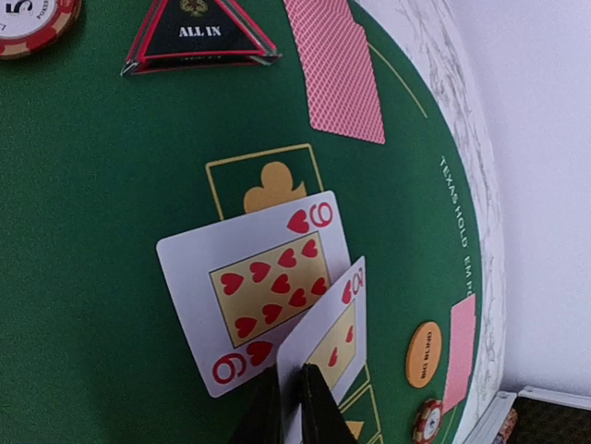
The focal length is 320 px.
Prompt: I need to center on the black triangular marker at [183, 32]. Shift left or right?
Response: left

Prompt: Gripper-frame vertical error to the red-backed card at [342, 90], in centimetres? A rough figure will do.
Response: up 8 cm

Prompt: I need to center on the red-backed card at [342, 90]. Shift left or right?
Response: right

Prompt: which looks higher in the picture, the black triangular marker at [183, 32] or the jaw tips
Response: the black triangular marker at [183, 32]

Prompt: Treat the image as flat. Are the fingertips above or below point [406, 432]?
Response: above

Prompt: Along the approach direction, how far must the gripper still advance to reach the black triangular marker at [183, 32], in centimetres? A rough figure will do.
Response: roughly 7 cm

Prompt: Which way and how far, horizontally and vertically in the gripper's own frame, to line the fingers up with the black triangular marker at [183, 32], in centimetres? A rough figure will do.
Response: left 4 cm and up 11 cm

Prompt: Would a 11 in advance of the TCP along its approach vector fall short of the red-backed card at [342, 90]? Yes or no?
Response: no

